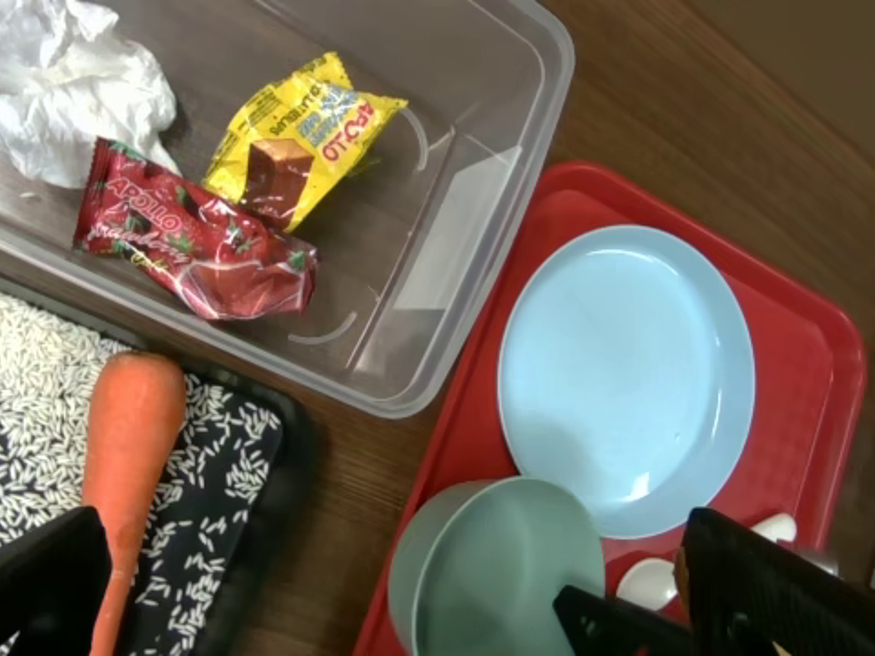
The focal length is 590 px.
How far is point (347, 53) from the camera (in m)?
0.32
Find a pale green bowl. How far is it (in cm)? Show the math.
Position in the image: (500, 538)
Edges: (391, 566), (604, 566)
Apparent span = 604 - 391 = 213 px
True span ~ 11.3 cm
Distance from the camera = focal length * true span / apparent span = 590 * 11.3 / 213 = 31.3 cm
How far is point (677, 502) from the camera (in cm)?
36.8
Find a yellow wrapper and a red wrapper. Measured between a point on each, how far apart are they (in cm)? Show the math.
Yellow wrapper: at (307, 126), depth ~ 27.7 cm
Red wrapper: at (237, 266), depth ~ 26.2 cm
Difference in the image plane ~ 7.3 cm
Depth difference = 27.7 - 26.2 = 1.5 cm
Straight-line distance = sqrt(difference in the image plane**2 + depth difference**2) = sqrt(7.3**2 + 1.5**2) = 7.5 cm
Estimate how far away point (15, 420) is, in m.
0.26
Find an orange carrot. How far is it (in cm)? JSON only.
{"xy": [139, 389], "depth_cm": 24.6}
